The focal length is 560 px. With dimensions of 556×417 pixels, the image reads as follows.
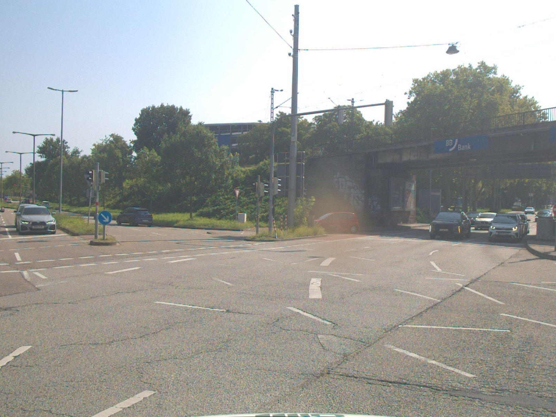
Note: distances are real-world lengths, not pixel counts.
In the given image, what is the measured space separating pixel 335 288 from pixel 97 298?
4832 millimetres

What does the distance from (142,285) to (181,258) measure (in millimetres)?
6351

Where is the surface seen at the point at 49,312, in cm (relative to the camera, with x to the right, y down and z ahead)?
(-366, 160, 895)

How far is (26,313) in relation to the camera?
28.9ft

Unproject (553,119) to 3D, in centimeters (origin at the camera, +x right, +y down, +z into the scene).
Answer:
(1618, -496, 3311)

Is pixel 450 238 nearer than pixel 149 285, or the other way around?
pixel 149 285

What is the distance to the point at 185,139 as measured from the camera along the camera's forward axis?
163 feet

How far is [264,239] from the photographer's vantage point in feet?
94.5

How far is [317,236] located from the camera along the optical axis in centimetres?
3303

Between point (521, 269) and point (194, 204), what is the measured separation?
46.6 metres

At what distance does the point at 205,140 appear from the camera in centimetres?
4900

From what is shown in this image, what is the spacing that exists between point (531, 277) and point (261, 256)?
8648 millimetres

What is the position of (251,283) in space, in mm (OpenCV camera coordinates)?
(-585, 1586, 12487)

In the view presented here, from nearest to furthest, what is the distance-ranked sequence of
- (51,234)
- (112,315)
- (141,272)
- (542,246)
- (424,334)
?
(424,334)
(112,315)
(141,272)
(542,246)
(51,234)

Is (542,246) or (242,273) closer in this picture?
(242,273)

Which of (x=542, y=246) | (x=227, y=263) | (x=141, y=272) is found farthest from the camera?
(x=542, y=246)

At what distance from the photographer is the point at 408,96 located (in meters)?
75.9

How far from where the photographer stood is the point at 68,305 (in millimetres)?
9642

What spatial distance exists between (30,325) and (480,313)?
6930mm

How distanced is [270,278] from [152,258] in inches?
252

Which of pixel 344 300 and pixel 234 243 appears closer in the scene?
pixel 344 300

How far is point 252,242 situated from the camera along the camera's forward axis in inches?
1099

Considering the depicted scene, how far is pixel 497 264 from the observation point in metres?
18.6
